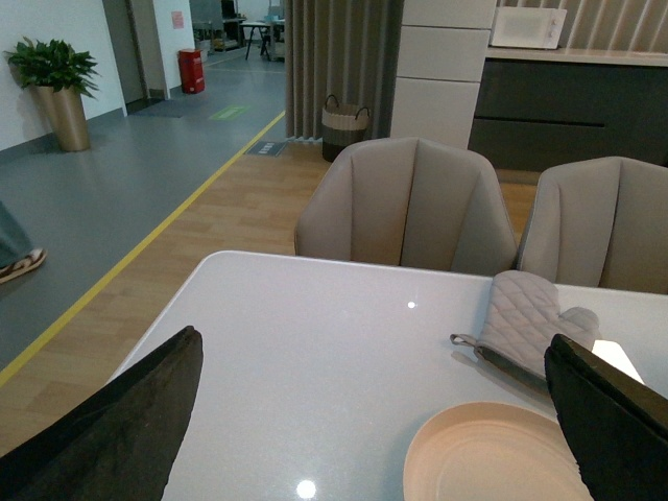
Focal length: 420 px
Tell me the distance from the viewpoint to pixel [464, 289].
73.3 cm
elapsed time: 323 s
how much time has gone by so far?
323 seconds
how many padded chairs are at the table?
two
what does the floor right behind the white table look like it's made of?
it looks like wood or a wood-look laminate.
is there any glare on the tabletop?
yes, there are a couple of bright light reflections on the glossy white surface.
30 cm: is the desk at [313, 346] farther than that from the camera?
Yes
